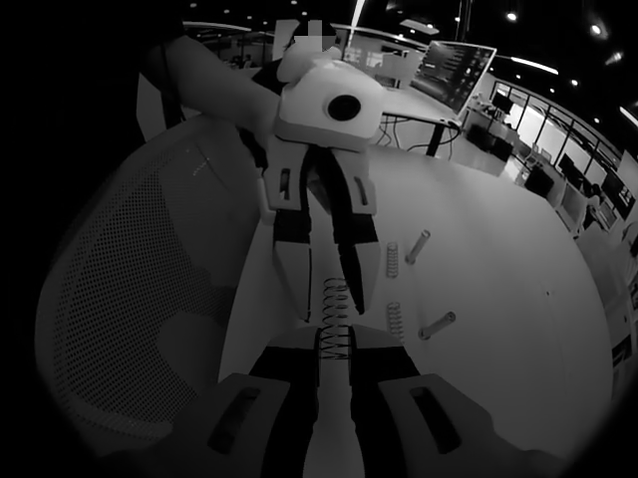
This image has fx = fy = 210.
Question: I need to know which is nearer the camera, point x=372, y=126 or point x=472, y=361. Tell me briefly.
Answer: Point x=372, y=126 is closer.

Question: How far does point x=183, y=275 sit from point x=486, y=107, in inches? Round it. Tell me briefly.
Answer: I'd say 236 in.

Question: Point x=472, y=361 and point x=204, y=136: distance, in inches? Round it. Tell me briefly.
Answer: About 18 in apart.

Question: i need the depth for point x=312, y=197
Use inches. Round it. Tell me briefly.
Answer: It's about 14 in away.

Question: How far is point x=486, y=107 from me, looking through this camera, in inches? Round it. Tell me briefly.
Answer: Roughly 131 in from the viewpoint.

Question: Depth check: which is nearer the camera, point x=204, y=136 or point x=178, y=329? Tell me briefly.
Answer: Point x=178, y=329 sits closer.

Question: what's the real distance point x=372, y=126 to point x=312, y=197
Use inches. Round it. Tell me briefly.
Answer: Roughly 9 in in a straight line.

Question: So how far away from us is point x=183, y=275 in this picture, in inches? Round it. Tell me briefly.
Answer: Close to 8 in.

